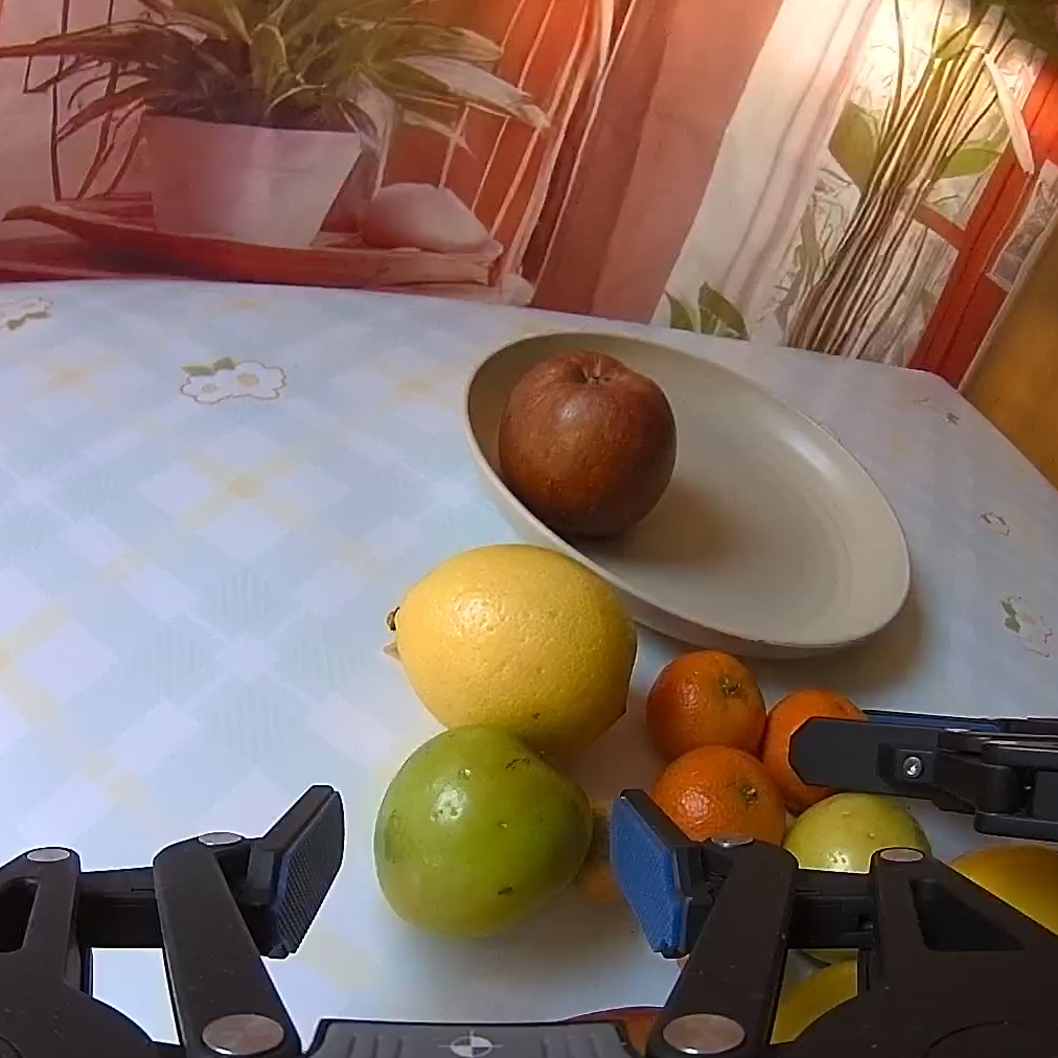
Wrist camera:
If you counted objects on each side of the photo's vertical midline, which side's count, right or left, would leave out the cream plate at pixel (803, 603)?
Answer: left
Is it correct to say that the red-brown apple sits nearer to the camera than the green fruit at pixel (479, 833)?
Answer: no
